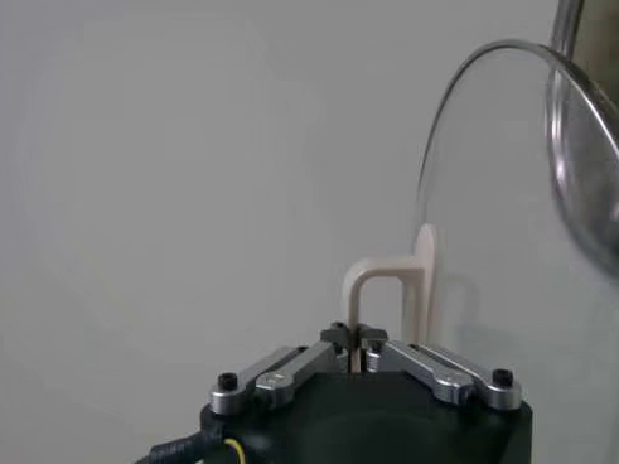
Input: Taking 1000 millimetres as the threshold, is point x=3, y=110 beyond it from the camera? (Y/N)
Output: N
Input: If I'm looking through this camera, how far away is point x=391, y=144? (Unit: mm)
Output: 497
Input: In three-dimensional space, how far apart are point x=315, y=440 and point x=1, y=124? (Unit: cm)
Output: 64
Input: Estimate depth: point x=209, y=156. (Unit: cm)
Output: 53
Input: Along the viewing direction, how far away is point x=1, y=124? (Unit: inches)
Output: 22
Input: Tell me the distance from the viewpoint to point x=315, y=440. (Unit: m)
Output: 0.12
